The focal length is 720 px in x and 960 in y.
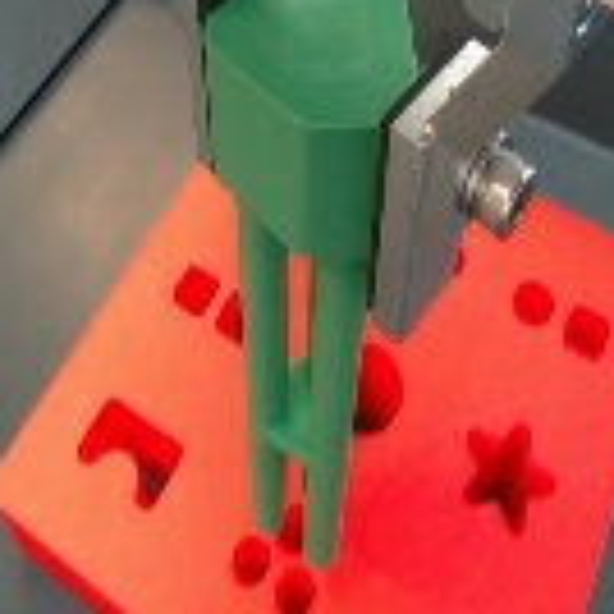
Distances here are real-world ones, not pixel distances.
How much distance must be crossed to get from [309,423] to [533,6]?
11.3cm

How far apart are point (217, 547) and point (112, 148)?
23.6cm

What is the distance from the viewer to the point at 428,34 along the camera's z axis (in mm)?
462

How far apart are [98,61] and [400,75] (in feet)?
1.312

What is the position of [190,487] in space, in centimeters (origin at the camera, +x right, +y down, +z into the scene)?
(-4.8, 5.6, 28.9)

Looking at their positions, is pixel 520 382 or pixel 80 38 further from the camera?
pixel 80 38

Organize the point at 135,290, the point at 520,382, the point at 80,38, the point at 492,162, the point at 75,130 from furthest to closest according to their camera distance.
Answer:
the point at 80,38 → the point at 75,130 → the point at 135,290 → the point at 520,382 → the point at 492,162

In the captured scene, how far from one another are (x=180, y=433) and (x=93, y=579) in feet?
0.187

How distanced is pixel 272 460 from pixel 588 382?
162mm

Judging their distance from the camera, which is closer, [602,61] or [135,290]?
[135,290]

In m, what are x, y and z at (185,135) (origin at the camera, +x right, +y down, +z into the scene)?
(-0.076, -0.080, 0.448)

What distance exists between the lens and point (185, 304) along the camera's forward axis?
343 millimetres

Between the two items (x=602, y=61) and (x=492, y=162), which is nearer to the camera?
(x=492, y=162)

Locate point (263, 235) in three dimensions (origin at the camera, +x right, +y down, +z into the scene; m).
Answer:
(-0.009, -0.011, 0.154)

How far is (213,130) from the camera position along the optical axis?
140mm

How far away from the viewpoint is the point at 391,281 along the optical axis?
0.131 metres

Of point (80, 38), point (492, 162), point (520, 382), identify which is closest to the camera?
point (492, 162)

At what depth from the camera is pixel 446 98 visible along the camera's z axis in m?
0.111

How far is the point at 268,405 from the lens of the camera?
198mm

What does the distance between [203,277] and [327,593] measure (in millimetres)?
131

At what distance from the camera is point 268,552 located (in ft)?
0.916

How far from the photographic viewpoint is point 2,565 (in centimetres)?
32.3

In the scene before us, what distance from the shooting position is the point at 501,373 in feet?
1.024
